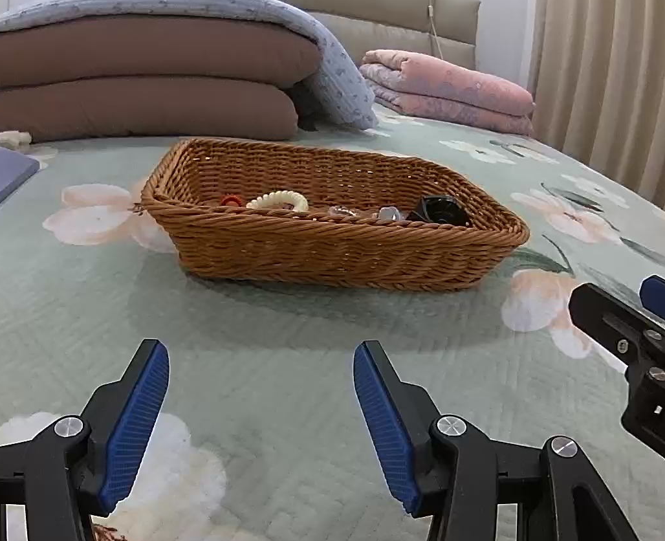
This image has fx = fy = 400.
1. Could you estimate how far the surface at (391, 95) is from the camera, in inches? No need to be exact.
52 in
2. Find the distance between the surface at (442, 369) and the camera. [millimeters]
237 mm
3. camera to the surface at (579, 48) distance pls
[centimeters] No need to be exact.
157 cm
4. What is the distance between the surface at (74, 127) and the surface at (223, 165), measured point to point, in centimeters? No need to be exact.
39 cm
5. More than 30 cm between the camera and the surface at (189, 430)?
no
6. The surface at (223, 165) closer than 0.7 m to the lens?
yes
